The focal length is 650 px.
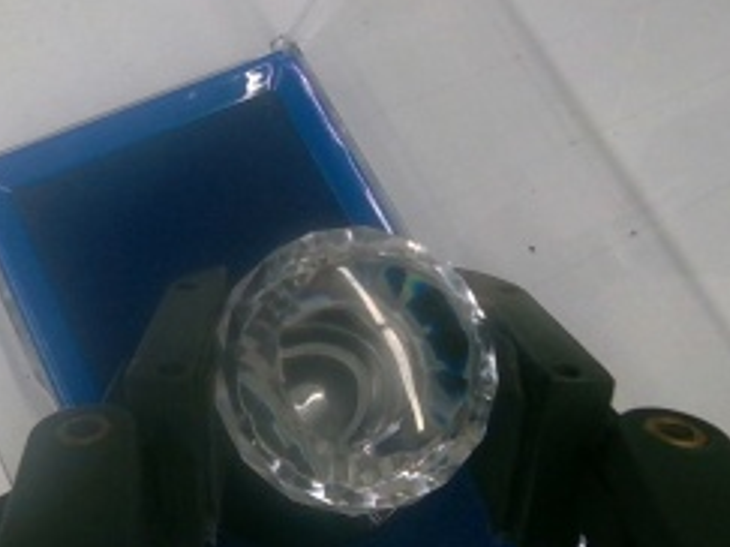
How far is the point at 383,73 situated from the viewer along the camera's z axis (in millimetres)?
186

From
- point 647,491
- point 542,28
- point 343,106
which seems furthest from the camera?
point 542,28

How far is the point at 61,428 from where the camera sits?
2.76 inches

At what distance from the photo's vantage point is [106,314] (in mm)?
132

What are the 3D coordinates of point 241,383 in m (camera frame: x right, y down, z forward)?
(-0.016, 0.015, 0.085)

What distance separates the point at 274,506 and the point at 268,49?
0.12 meters

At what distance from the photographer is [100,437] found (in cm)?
6.9

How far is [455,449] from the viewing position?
85 millimetres

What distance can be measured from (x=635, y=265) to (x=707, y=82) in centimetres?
6.9

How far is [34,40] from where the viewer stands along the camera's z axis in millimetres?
165

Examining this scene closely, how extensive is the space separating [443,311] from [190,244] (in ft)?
0.24

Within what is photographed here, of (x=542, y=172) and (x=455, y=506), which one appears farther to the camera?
(x=542, y=172)

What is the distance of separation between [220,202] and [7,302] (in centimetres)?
5.1

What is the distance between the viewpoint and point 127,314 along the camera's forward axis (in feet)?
0.44

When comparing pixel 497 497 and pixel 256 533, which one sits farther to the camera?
pixel 256 533

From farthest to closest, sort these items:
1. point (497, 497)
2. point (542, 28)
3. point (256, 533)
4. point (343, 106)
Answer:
1. point (542, 28)
2. point (343, 106)
3. point (256, 533)
4. point (497, 497)

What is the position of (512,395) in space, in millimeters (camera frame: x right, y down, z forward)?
(18, 16, 85)

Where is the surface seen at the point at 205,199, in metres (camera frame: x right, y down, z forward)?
(-0.036, -0.017, 0.146)

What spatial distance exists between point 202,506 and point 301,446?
1.4 cm

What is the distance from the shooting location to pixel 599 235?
0.605 ft

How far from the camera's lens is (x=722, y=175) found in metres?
0.20

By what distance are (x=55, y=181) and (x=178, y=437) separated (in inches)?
3.47

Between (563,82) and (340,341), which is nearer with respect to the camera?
(340,341)
